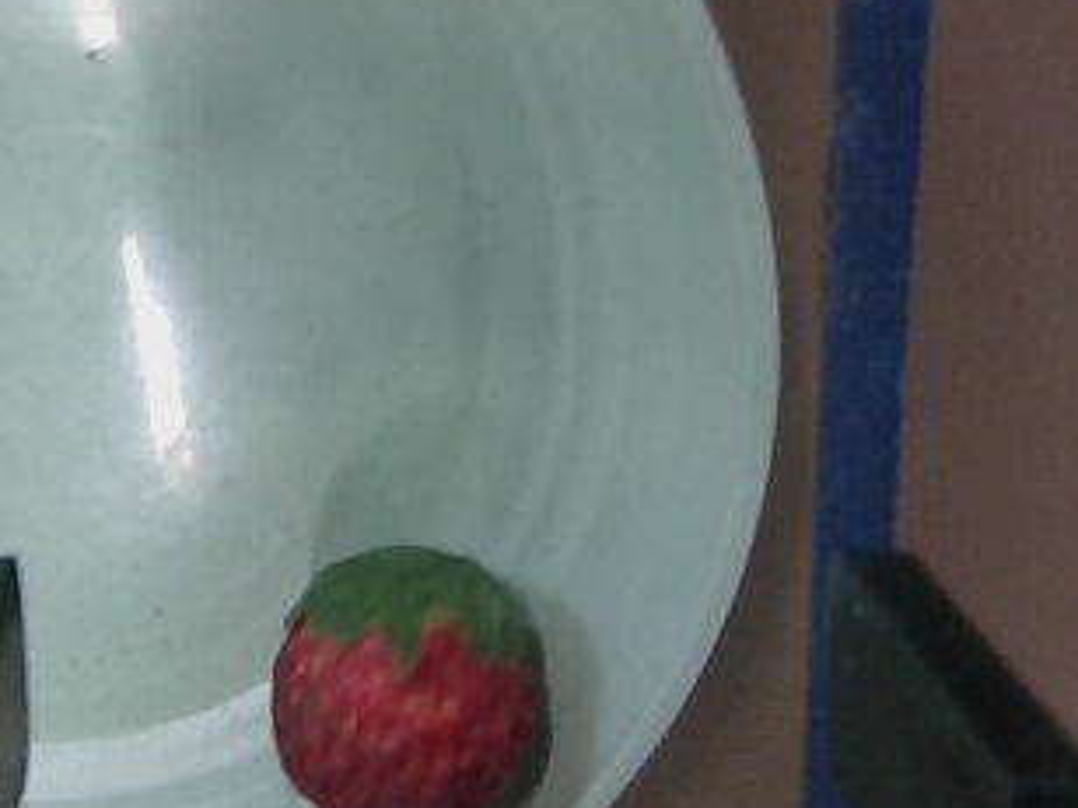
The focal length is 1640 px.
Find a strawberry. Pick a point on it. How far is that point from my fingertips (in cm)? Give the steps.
Where the fingertips would meet: pixel (425, 622), depth ≈ 15.9 cm
Strawberry: pixel (407, 669), depth ≈ 18.9 cm
Ahead = object depth - fingertip depth = 18.9 - 15.9 = 3.0 cm
Right of the fingertips ≈ 0.0 cm
Down from the fingertips ≈ 1.3 cm
Straight-line distance = sqrt(ahead^2 + right^2 + down^2) = sqrt(3.0^2 + 0.0^2 + 1.3^2) = 3.3 cm
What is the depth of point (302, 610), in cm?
20.2
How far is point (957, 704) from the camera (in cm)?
12.8
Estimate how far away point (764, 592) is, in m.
0.210
